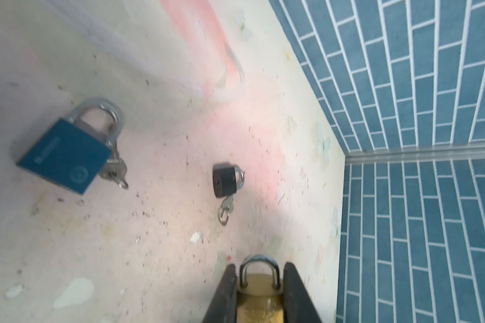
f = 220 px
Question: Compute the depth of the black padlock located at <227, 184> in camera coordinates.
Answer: 260 mm.

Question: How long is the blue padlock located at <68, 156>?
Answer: 66 mm.

